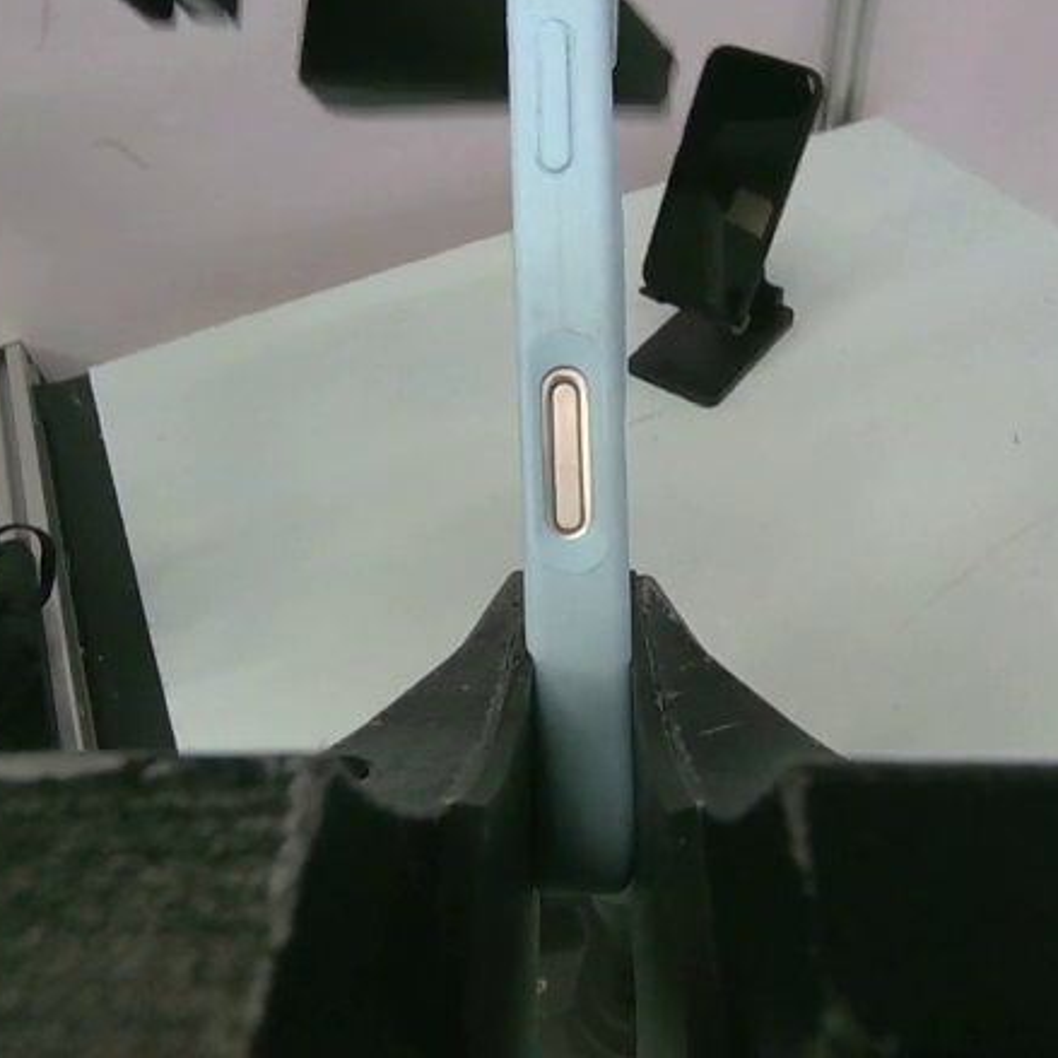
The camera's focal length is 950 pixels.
Please tell me the depth of the black phone near x=755, y=107 as seen from the camera. Measure in m. Just the number.
0.537

Actual length of the black phone near x=755, y=107, please. Measure in m. Just the number.
0.152

Estimate the camera's range to the black stand near x=695, y=357. Measure in m. Just the number.
0.624

